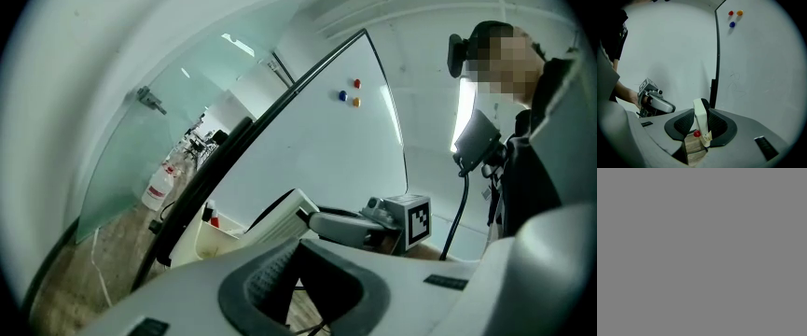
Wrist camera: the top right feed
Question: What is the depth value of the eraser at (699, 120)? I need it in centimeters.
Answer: Maybe 9 centimeters.

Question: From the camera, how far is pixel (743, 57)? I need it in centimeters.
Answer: Its depth is about 11 centimeters.

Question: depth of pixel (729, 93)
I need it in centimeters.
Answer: Approximately 16 centimeters.

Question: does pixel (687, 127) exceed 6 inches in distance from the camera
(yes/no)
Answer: No

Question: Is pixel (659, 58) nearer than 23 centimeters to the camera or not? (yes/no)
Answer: No

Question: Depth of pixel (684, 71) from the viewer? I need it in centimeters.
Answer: Approximately 59 centimeters.

